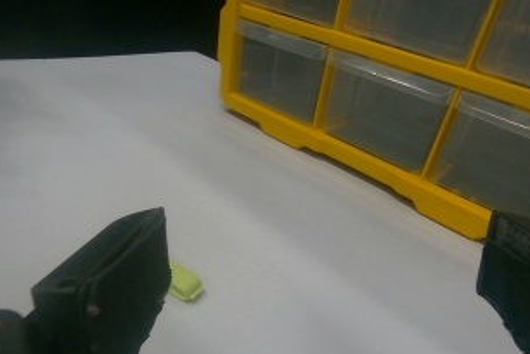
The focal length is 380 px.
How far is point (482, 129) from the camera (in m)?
0.284
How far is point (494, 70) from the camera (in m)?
0.268
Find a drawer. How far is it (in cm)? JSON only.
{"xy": [387, 108], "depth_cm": 33.0}
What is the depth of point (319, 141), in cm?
37.6
